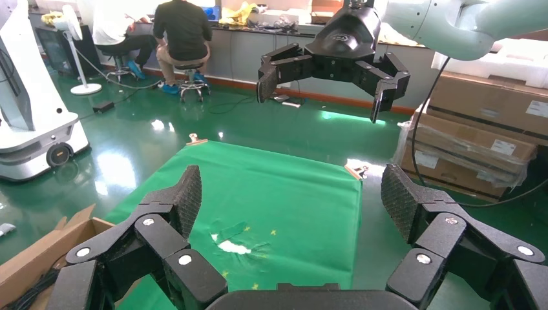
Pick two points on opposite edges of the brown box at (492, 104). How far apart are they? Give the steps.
True size: about 29.3 cm
Opposite edges: (486, 130), (499, 80)
Size in the image = sqrt((499 - 486)^2 + (130 - 80)^2) = 52 px
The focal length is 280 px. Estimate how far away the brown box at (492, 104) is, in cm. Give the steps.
Depth = focal length * true size / size in the image = 280 * 29.3 / 52 = 157.8 cm
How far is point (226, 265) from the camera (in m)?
0.574
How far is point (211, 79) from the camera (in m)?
3.732
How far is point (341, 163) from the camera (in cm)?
229.6
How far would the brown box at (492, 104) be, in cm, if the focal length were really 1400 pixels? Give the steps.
Depth = focal length * true size / size in the image = 1400 * 29.3 / 52 = 788.8 cm
